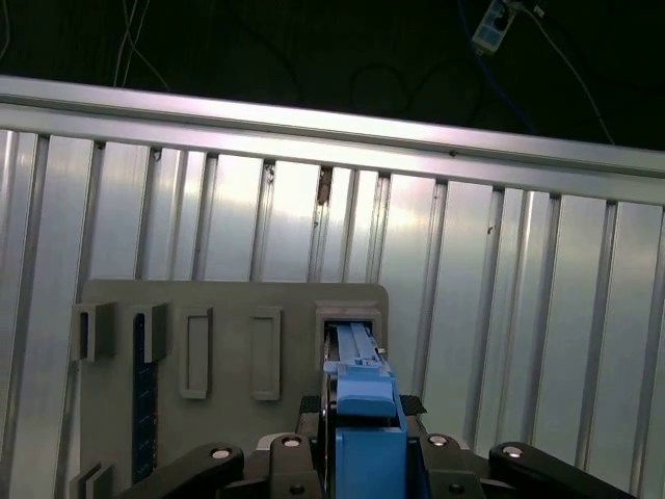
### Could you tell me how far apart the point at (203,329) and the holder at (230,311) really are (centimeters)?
2.1cm

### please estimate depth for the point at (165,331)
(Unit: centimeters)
27.3cm

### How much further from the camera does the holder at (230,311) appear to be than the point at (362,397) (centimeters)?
14.9cm

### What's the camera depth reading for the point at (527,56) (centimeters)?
110.2cm

